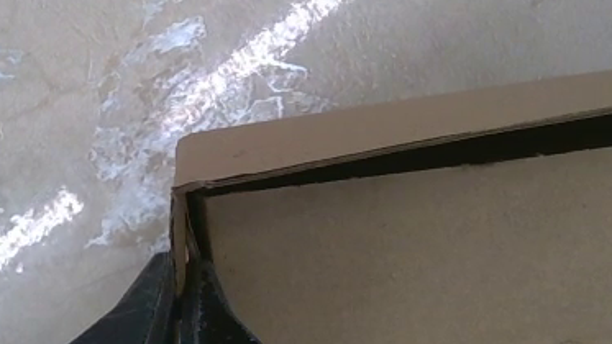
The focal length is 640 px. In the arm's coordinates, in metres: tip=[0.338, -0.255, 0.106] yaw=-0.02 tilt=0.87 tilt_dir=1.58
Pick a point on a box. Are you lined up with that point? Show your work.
Box: at (542, 217)
Where the gripper would land if lowered vertically: (200, 237)
Gap right in the image ≈ 0.082 m
Gap up in the image ≈ 0.013 m
Image right, in the arm's axes = (cos(yaw), sin(yaw)) = (cos(-0.02), sin(-0.02)) = (1.000, -0.020)
Image up, in the arm's axes = (-sin(yaw), cos(yaw)) = (0.020, 1.000)
Move = gap right · image right + gap up · image up = 0.082 · (1.000, -0.020) + 0.013 · (0.020, 1.000) = (0.082, 0.011) m
Target = tip + move = (0.338, -0.255) + (0.082, 0.011) = (0.420, -0.244) m
Length of the move = √(0.082² + 0.011²) = 0.083 m
Lined up (within 0.02 m)? 0.083 ≥ 0.02, so no
